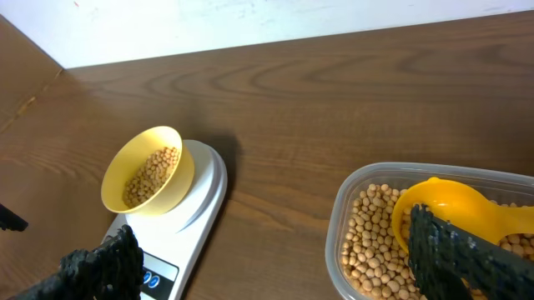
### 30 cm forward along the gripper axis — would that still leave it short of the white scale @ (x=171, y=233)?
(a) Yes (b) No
b

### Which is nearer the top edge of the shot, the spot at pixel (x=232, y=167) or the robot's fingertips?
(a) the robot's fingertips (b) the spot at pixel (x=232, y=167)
b

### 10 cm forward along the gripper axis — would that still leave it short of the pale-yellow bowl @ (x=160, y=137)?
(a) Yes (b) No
a

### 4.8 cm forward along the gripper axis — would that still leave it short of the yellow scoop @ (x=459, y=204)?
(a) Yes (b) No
a

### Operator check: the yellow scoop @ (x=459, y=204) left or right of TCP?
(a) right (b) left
a

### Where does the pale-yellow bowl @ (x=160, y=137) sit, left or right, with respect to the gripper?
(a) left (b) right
a

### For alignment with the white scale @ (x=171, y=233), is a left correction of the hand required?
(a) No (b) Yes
b

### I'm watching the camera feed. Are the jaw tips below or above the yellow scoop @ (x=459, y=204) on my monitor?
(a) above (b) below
b

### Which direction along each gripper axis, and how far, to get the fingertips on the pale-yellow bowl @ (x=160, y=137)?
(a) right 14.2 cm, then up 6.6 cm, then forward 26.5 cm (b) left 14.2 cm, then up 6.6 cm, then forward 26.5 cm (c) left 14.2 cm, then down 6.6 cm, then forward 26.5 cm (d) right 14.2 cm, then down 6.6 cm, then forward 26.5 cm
c

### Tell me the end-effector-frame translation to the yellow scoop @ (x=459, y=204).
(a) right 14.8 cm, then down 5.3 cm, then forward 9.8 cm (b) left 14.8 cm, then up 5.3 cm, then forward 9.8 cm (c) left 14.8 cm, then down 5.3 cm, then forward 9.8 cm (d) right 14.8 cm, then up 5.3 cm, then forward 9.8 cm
a

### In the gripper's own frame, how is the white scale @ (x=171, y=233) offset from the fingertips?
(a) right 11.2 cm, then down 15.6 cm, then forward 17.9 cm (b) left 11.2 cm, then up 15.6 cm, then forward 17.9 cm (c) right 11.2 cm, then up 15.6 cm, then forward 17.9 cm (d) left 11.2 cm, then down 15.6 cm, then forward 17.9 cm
d

